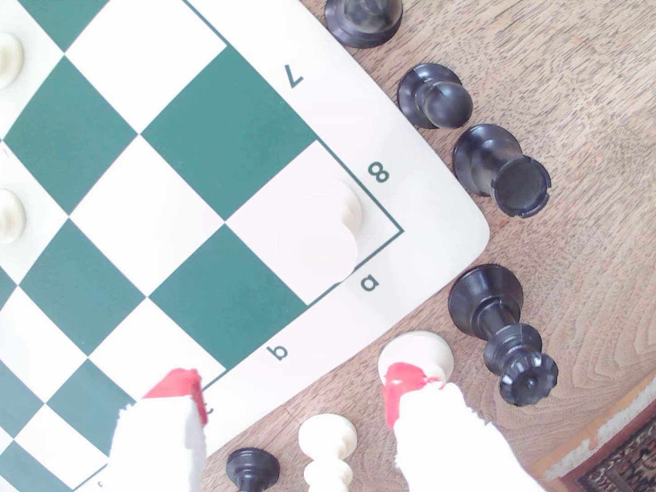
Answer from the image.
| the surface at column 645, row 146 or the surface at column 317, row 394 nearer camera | the surface at column 645, row 146 |
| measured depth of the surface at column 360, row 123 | 6.0 inches |
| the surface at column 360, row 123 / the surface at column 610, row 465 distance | 42.0 inches |
